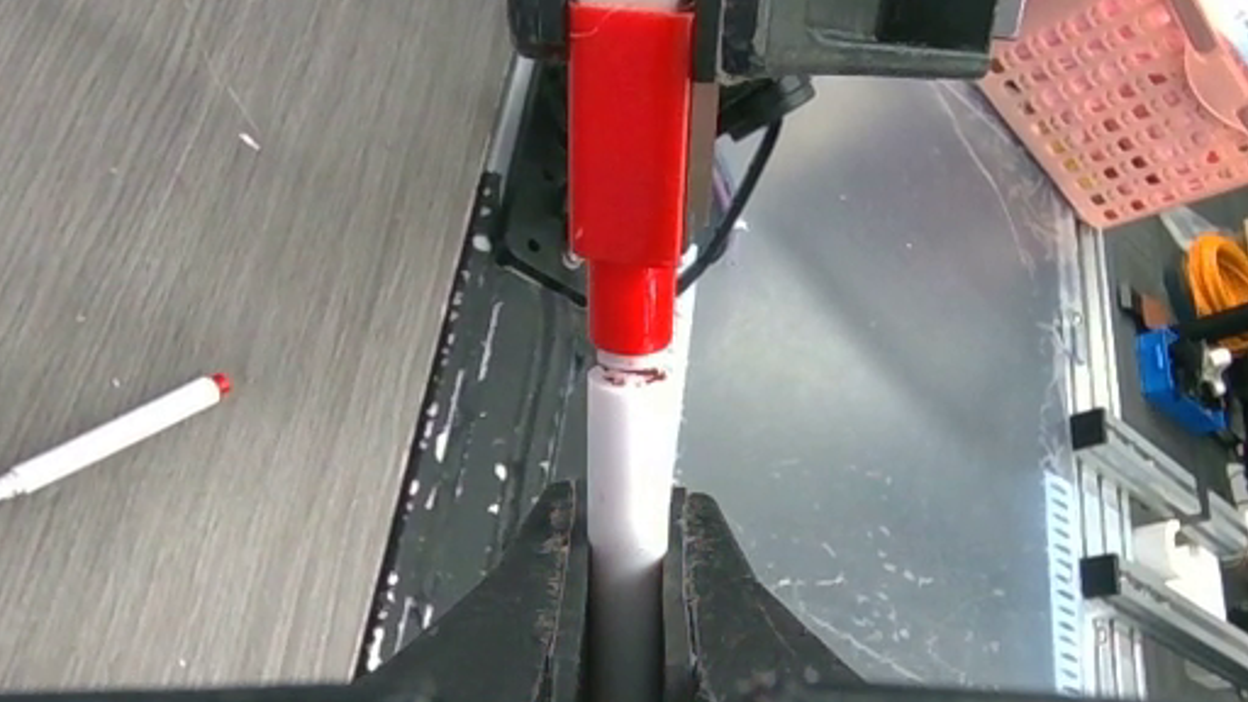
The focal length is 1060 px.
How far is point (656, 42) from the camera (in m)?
0.088
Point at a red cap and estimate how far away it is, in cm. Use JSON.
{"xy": [630, 42], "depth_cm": 8.8}
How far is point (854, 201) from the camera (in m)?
0.674
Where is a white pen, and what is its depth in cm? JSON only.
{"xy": [198, 393], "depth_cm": 35.0}
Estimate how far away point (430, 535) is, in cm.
40.2
